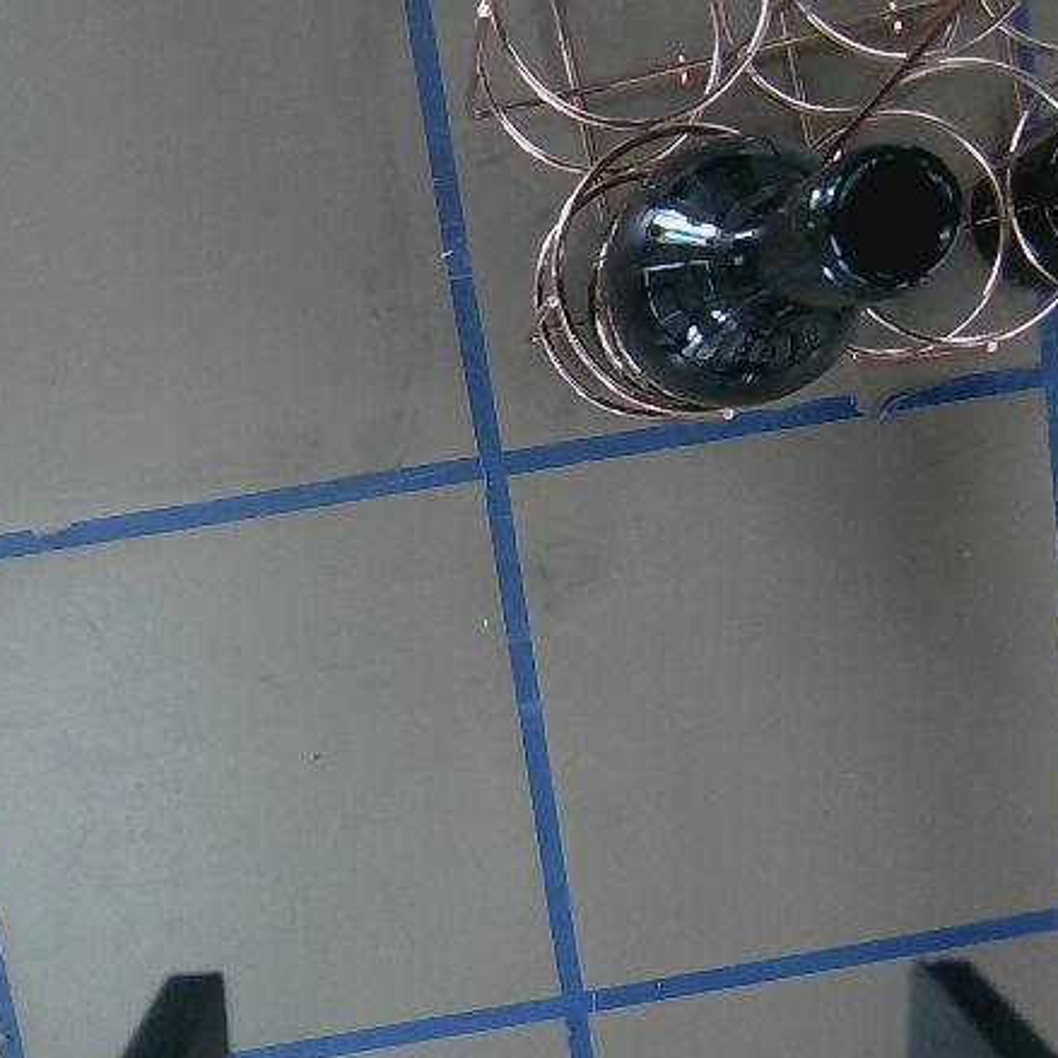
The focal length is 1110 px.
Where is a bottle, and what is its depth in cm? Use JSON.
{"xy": [748, 254], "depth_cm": 26.6}
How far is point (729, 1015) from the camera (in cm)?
49.5
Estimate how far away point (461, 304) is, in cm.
45.0
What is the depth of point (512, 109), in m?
0.44
